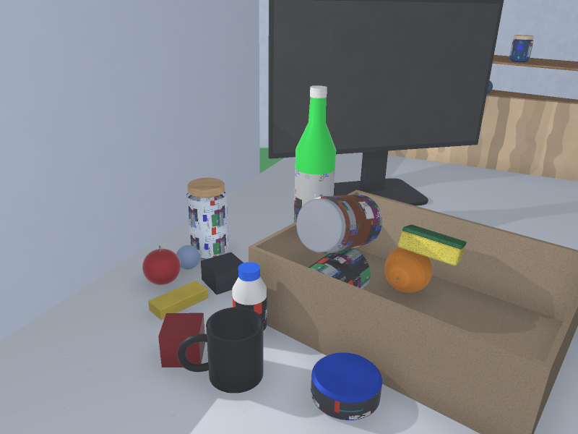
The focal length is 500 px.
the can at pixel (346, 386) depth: 577 millimetres.
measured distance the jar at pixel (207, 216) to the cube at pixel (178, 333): 281 millimetres.
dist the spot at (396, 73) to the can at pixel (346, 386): 763 millimetres.
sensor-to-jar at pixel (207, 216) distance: 874 millimetres.
